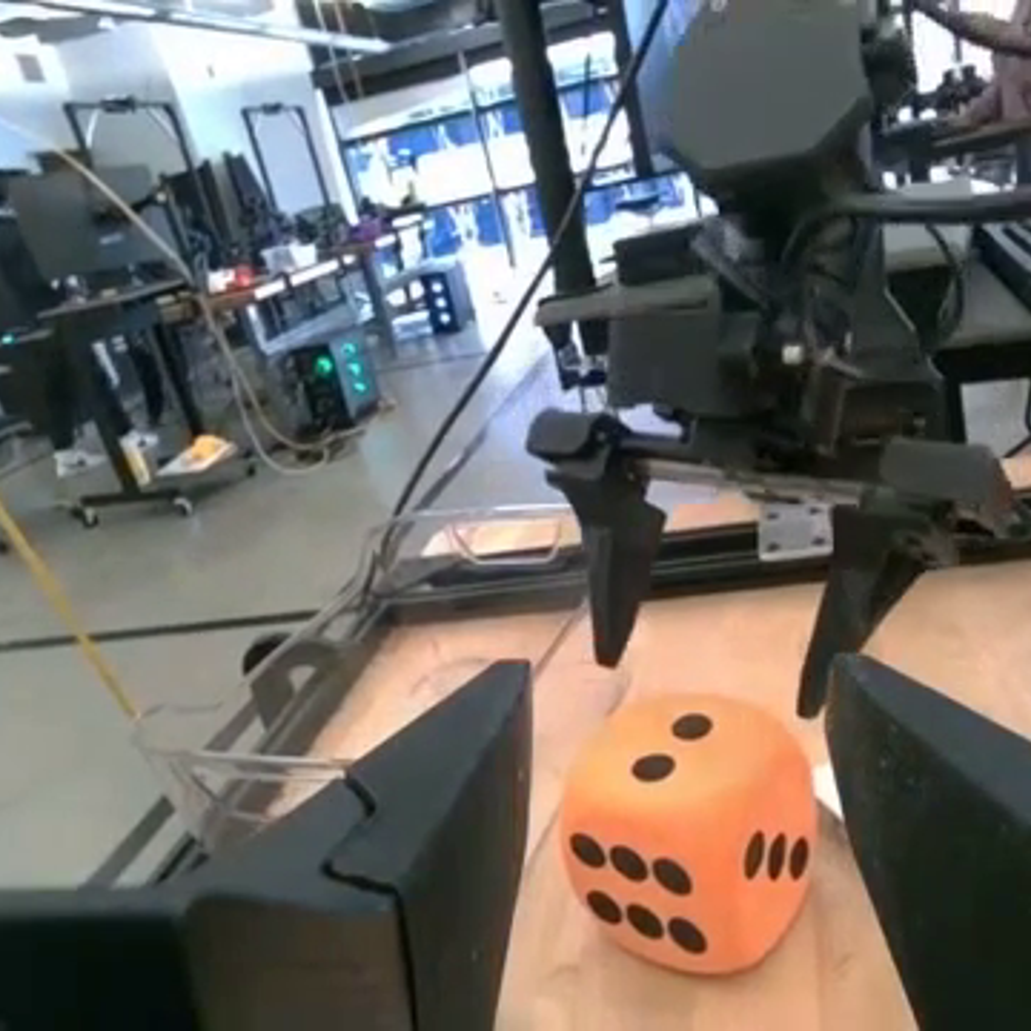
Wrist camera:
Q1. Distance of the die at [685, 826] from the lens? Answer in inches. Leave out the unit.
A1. 12.9

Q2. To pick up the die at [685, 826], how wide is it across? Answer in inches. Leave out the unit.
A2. 4.0

